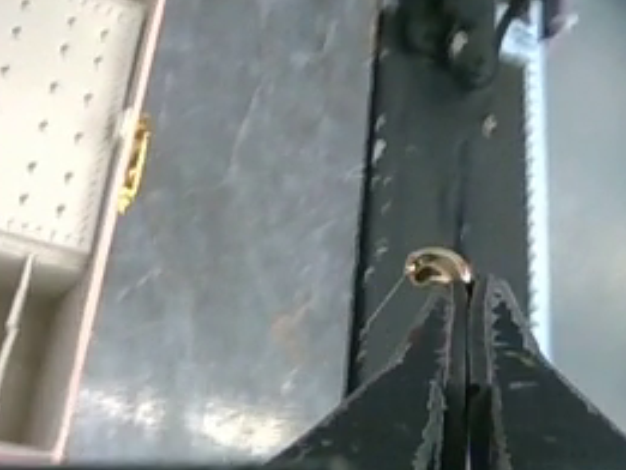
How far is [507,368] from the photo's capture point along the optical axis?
105mm

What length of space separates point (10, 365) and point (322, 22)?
0.916 ft

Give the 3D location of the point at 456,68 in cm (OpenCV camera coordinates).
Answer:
(8.7, -10.1, 56.1)

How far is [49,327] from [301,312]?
0.151 m

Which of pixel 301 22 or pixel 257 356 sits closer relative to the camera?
pixel 257 356

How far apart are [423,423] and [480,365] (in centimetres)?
2.0

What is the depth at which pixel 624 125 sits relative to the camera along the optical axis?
0.653 meters

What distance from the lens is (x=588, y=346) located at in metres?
0.559

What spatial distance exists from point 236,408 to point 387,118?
188mm

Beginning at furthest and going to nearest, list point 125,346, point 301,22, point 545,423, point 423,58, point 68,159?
1. point 423,58
2. point 301,22
3. point 125,346
4. point 68,159
5. point 545,423

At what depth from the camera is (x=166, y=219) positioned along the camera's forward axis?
1.446 feet

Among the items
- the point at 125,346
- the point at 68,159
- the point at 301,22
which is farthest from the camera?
the point at 301,22

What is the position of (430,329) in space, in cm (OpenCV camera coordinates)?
(1.5, 1.2, 12.2)

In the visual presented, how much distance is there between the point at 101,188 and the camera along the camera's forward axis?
13.35 inches

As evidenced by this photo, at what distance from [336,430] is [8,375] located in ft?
0.832

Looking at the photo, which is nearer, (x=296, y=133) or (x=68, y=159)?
(x=68, y=159)

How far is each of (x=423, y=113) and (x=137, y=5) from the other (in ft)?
0.715

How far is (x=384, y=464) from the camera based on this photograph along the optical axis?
0.267 feet

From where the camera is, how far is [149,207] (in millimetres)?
438

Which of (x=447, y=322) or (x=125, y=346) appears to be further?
(x=125, y=346)

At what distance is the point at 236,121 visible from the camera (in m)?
0.478

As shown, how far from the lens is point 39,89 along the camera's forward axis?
0.342 m

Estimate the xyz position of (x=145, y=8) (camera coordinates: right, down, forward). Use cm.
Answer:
(-6.3, -8.7, 37.2)
